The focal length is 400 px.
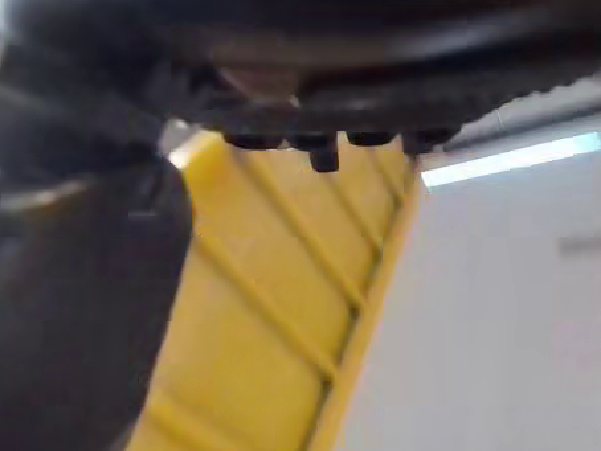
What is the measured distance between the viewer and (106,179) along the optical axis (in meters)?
0.052

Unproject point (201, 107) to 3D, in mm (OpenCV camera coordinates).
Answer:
(-13, -16, 53)

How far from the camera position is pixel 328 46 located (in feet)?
0.154

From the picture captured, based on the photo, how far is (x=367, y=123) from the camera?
60 millimetres

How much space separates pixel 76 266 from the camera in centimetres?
5.1

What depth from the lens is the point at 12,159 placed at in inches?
1.84

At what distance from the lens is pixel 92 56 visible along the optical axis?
0.157 ft

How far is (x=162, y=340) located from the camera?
67 millimetres

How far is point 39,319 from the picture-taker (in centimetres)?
4.8

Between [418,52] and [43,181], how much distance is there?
0.047 m

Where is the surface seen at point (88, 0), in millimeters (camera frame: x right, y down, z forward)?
(-23, -24, 43)

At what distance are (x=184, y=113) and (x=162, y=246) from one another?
21mm

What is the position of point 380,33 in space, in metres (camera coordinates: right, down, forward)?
(0.009, -0.022, 0.046)

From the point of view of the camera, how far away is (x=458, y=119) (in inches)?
2.36

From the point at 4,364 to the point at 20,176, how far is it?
0.021m

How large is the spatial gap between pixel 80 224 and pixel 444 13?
0.050m
